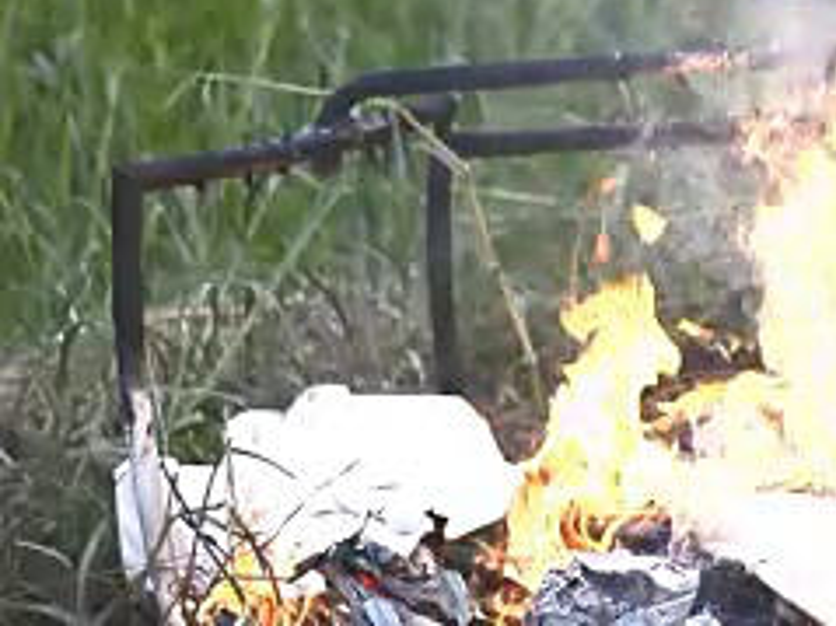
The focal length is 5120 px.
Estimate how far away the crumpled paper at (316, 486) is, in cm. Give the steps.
Opposite edges: (115, 504), (518, 486)
Real size ≈ 35.2 cm
Size in the image = √((518 − 115)² + (504 − 486)²) = 403 px
Distance from the camera = focal length × real size / size in the image = 5120 × 35.2 / 403 = 447.2 cm
